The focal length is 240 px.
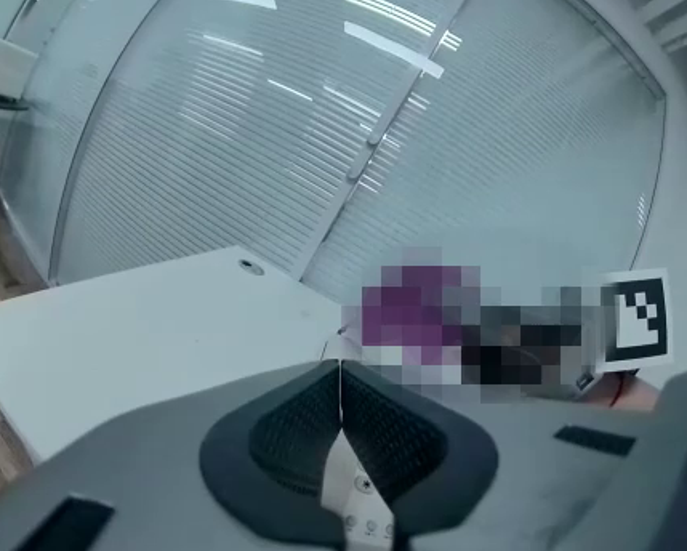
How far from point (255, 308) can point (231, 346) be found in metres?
0.127

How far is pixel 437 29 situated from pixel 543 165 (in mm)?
534

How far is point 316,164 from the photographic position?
604mm

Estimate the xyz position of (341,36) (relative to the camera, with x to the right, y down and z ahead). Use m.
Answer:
(-0.005, -0.696, 0.506)

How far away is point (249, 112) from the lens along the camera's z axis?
0.575 meters

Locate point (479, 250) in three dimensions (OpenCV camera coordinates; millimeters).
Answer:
(396, -64, 648)

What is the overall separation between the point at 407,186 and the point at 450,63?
1.359ft

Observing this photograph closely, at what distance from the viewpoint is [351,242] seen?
2.191ft

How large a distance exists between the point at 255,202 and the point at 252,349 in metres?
0.457

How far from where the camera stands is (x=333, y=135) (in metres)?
0.583

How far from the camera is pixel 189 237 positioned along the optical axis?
26.42 inches

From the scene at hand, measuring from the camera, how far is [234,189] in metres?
0.631

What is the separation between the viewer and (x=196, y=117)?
0.582m

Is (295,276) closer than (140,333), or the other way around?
(140,333)

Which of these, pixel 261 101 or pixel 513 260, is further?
pixel 513 260

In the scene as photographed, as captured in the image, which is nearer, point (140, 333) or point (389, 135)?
point (140, 333)

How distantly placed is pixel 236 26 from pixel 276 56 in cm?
21.9

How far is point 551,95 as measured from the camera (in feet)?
1.665

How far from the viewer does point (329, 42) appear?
51.3cm

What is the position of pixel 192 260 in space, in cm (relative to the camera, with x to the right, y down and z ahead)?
(-30.1, -2.4, 43.9)

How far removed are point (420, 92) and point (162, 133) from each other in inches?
32.35
